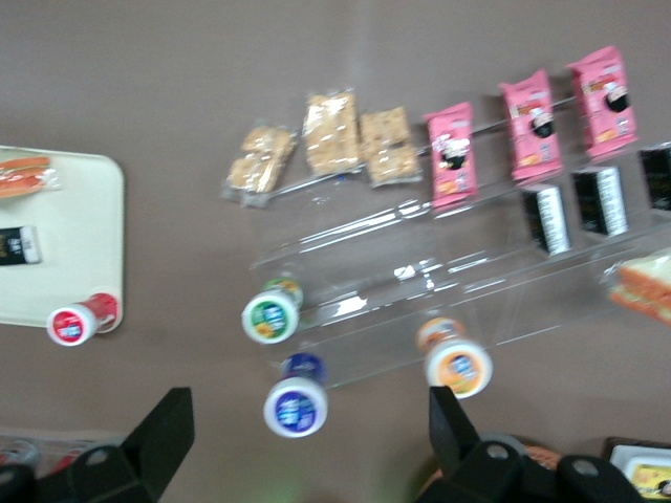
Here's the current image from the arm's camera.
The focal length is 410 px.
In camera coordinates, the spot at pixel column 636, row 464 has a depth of 0.620 m.
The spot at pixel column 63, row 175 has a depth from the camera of 0.586 m.
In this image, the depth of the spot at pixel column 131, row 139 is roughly 0.577 m.
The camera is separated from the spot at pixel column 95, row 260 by 0.605 m.
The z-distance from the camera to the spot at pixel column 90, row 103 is 0.571 m.
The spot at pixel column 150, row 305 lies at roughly 0.616 m from the camera.
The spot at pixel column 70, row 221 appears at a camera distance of 0.597 m.
